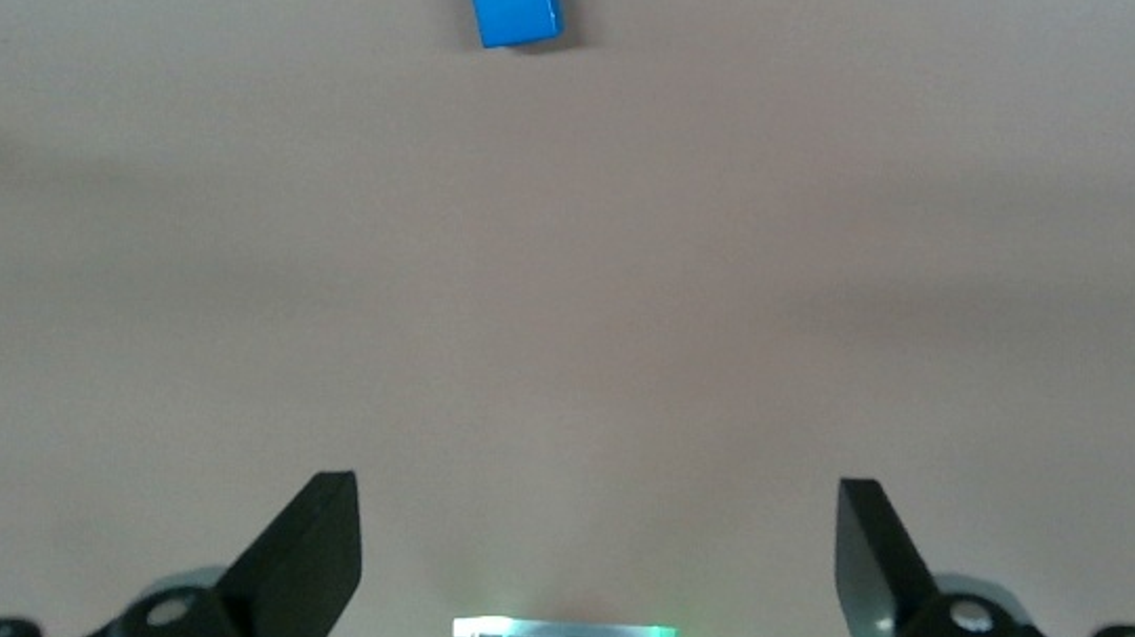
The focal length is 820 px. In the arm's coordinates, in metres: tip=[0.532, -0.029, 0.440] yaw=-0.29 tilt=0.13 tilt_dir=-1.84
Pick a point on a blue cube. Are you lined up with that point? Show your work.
Blue cube: pixel (518, 7)
Going straight down, the gripper lands at: (637, 138)
Error right in the picture ~ -0.074 m
Error up in the picture ~ 0.094 m
Picture right, in the arm's axes = (cos(yaw), sin(yaw)) = (cos(-0.29), sin(-0.29)) = (0.958, -0.286)
Picture up, in the arm's axes = (-sin(yaw), cos(yaw)) = (0.286, 0.958)
Move = error right * picture right + error up * picture up = -0.074 * (0.958, -0.286) + 0.094 * (0.286, 0.958) = (-0.044, 0.111) m
New position = tip + move = (0.532, -0.029) + (-0.044, 0.111) = (0.488, 0.082) m
Length of the move = sqrt((-0.044)**2 + 0.111**2) = 0.119 m
Lined up (within 0.02 m)? 0.119 >= 0.02, so no
